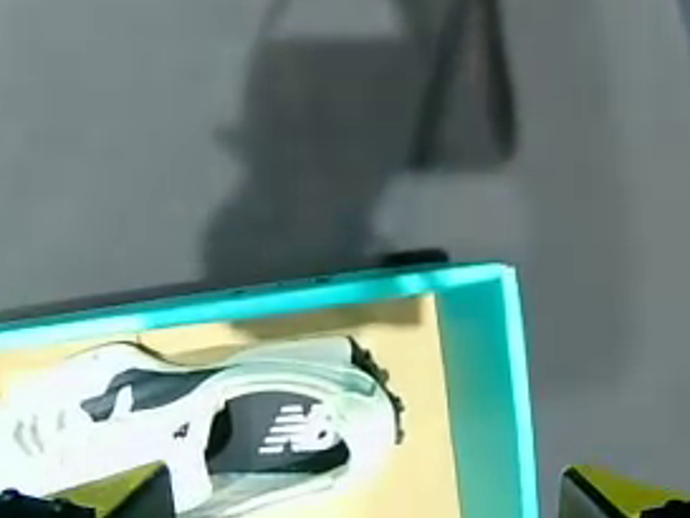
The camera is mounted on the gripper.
<question>Could you estimate how far the spot at 142,205 is from the camera?
(a) 681 mm (b) 363 mm</question>
<answer>b</answer>
<question>how far is the spot at 370,185 from the spot at 387,135 in real life
(a) 85 mm (b) 39 mm</question>
<answer>b</answer>
<question>Can you tell if the spot at 575,168 is more than 200 mm away from the camera?
(a) No (b) Yes</question>
<answer>b</answer>
<question>Taking 240 mm as the threshold, is the spot at 370,185 beyond it from the camera?
(a) Yes (b) No</question>
<answer>a</answer>
<question>Say the depth of the spot at 387,135.
(a) 376 mm (b) 208 mm</question>
<answer>a</answer>
<question>The spot at 39,193: more than 500 mm from the lens or not?
(a) No (b) Yes</question>
<answer>a</answer>
<question>Give me the range from the camera to the spot at 620,400.
(a) 388 mm (b) 797 mm (c) 92 mm (d) 189 mm</question>
<answer>a</answer>
